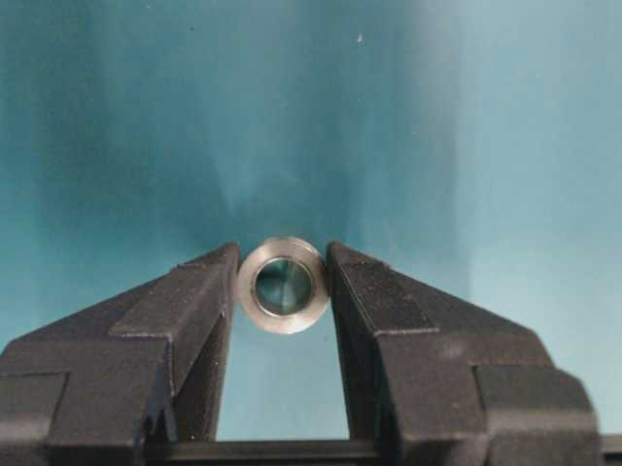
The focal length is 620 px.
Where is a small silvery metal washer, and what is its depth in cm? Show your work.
Location: (282, 276)
Edge pixels: (276, 238), (288, 333)
Size in pixels = √((288 - 276)² + (333 - 238)²) = 96 px
Actual size ≈ 2.2 cm
Distance = focal length · actual size / size in pixels = 620 · 2.2 / 96 = 14.2 cm
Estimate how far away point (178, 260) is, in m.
0.15
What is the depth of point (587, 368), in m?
0.15
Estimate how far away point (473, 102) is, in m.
0.15
